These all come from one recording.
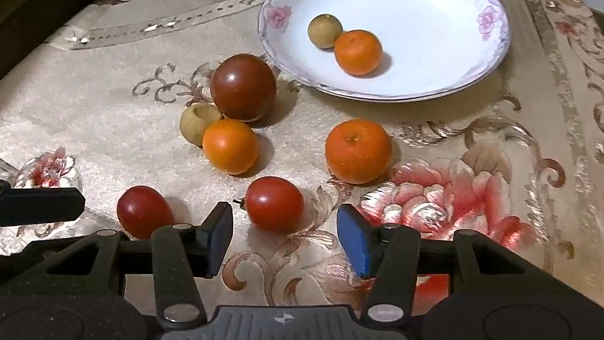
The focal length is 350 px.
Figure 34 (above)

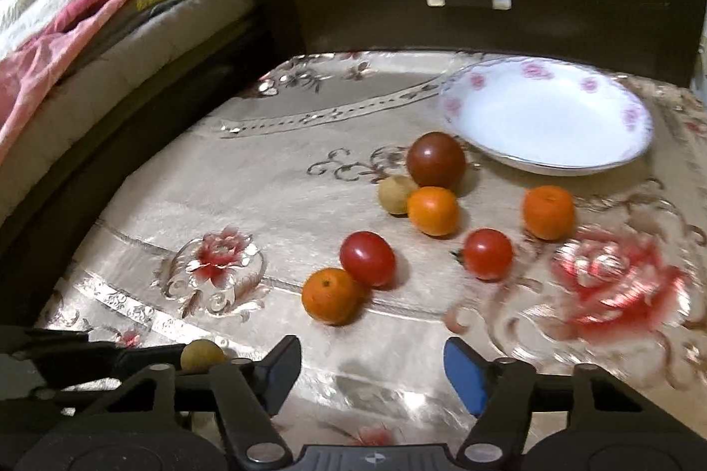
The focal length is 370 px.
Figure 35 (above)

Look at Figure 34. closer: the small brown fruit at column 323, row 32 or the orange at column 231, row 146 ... orange
